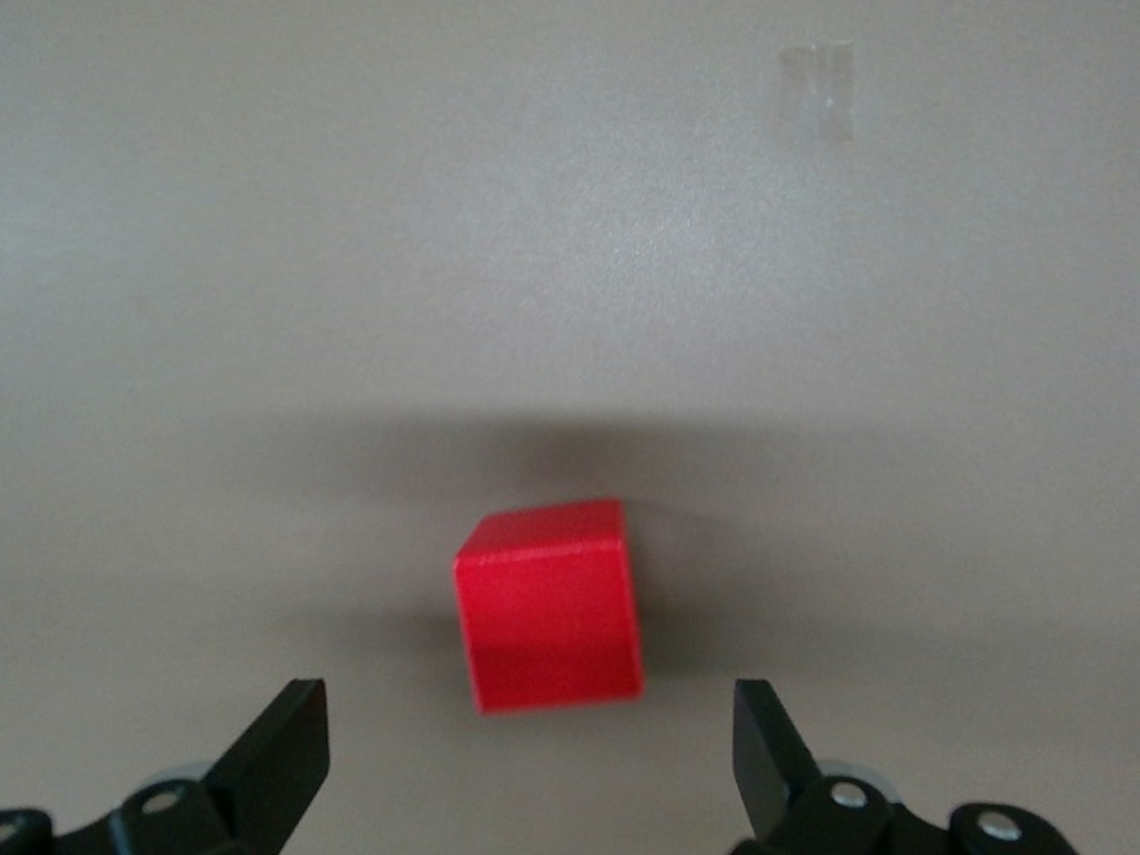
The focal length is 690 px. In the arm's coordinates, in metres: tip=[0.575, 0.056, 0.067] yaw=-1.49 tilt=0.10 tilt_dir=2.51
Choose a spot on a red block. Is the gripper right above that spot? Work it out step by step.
Red block: at (549, 606)
Spot straight below the gripper: (543, 647)
Error right in the picture ≈ 0.002 m
Error up in the picture ≈ 0.012 m
Picture right, in the arm's axes = (cos(yaw), sin(yaw)) = (cos(-1.49), sin(-1.49)) = (0.081, -0.997)
Picture up, in the arm's axes = (-sin(yaw), cos(yaw)) = (0.997, 0.081)
Move = error right * picture right + error up * picture up = 0.002 * (0.081, -0.997) + 0.012 * (0.997, 0.081) = (0.012, -0.001) m
Target = tip + move = (0.575, 0.056) + (0.012, -0.001) = (0.587, 0.055) m
Distance to move = sqrt(0.012^2 + (-0.001)^2) = 0.012 m
Lined up (within 0.02 m)? 0.012 < 0.02, so yes
